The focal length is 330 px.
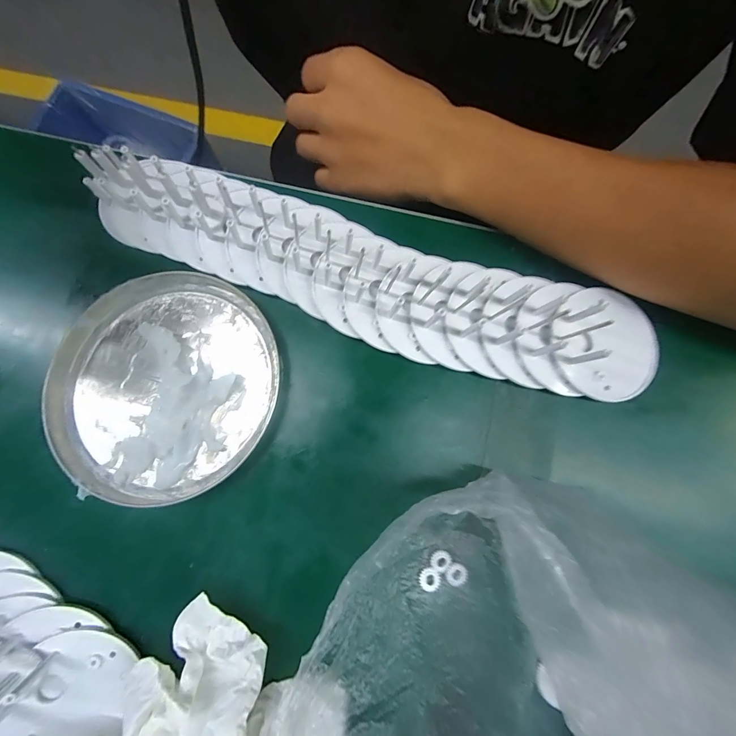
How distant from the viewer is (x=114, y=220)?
204 mm

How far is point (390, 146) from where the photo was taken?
192mm

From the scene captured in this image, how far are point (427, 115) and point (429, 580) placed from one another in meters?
0.248

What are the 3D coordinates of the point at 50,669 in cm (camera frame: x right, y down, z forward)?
(-14.3, 13.5, 14.7)

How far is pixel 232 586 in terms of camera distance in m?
0.165

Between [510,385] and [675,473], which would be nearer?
[510,385]

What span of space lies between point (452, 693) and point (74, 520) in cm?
21.3

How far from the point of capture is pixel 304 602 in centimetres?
16.3

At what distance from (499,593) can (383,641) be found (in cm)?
5.9

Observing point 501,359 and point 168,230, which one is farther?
point 168,230

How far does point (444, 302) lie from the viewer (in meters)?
0.185

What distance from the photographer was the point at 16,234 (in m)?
0.204

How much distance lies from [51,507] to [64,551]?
0.084 ft

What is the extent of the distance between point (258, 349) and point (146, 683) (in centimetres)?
15.5

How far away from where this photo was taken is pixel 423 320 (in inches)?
7.15

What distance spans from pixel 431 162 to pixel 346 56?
0.074 metres

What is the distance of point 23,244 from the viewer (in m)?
0.208

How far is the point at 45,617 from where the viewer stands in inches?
6.10

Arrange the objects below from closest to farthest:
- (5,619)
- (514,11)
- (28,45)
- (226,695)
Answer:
(226,695) < (5,619) < (514,11) < (28,45)

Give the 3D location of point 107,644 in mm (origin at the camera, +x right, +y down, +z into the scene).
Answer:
(-123, 131, 154)

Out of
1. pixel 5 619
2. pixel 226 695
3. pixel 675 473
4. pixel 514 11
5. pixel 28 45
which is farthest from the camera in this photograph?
pixel 28 45

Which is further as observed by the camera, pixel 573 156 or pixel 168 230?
pixel 168 230

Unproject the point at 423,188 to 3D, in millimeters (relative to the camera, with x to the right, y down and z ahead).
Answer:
(34, -108, 197)
